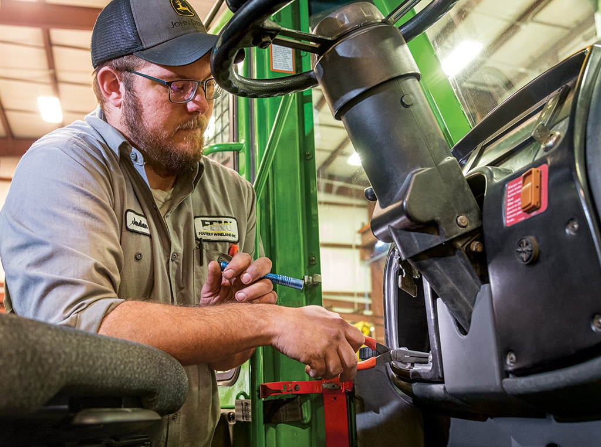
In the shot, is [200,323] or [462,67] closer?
[200,323]

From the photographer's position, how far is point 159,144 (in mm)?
1499

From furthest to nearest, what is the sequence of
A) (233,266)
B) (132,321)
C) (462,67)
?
(462,67) > (233,266) > (132,321)

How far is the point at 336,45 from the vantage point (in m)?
0.85

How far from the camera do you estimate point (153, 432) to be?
1.78ft

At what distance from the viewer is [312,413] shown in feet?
5.30

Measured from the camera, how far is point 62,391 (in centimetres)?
40

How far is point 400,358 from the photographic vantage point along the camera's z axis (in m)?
1.05

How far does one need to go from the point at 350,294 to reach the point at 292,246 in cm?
117

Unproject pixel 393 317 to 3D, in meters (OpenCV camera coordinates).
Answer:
(0.20, 0.21, 1.16)

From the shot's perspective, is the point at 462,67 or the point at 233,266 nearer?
the point at 233,266

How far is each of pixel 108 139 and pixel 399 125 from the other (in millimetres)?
910

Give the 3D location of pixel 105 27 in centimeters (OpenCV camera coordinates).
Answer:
(-59, -59, 161)

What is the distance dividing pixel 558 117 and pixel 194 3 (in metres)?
4.47

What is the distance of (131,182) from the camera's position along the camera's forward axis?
142 cm

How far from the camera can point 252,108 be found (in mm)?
2123

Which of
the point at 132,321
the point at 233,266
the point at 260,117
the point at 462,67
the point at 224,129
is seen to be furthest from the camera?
the point at 224,129

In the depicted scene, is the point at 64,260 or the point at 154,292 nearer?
the point at 64,260

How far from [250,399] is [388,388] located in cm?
65

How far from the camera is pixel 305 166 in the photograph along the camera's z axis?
6.13ft

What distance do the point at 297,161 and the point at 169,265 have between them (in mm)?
630

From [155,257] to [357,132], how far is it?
0.74 metres

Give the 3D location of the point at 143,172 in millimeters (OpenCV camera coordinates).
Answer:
(-420, -136, 1424)
